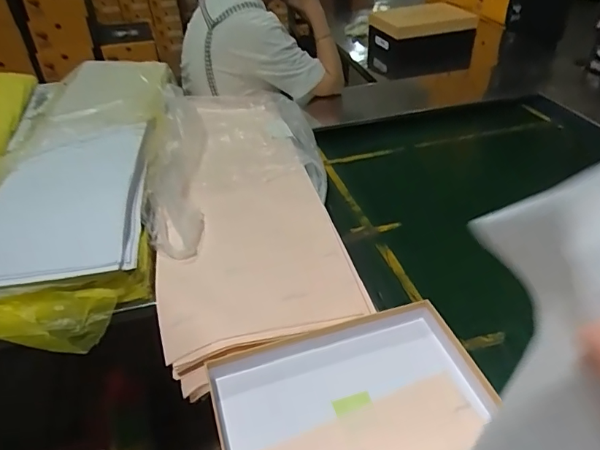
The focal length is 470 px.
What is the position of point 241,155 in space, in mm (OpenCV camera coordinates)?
(-137, -161, 1085)

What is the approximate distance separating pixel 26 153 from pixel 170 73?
0.776 metres

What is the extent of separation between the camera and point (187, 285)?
2.449ft

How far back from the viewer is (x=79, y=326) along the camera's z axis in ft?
2.386

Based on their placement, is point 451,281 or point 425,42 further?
point 425,42

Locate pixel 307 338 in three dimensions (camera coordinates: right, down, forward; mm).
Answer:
(11, 160, 655)

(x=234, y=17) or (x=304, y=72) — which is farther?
(x=304, y=72)

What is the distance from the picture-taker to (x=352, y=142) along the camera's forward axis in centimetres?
124.3

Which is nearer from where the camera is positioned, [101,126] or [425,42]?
[101,126]

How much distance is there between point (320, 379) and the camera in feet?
2.092

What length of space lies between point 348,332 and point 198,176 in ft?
1.864

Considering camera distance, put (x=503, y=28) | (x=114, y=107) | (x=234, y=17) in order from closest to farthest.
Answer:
1. (x=114, y=107)
2. (x=234, y=17)
3. (x=503, y=28)

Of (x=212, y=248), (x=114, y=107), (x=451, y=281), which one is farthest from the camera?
(x=114, y=107)

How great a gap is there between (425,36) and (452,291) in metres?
1.252

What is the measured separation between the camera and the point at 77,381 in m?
1.479

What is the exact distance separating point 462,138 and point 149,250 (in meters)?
0.908

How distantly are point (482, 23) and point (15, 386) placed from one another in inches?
93.25

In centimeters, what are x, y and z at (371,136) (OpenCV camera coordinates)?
(19.3, -23.8, 125.0)

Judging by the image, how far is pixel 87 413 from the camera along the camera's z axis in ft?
4.884

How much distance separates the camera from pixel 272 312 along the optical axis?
692 mm

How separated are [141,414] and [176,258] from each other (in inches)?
37.22

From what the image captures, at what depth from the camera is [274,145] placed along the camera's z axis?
111.3cm

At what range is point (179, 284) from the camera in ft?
2.452
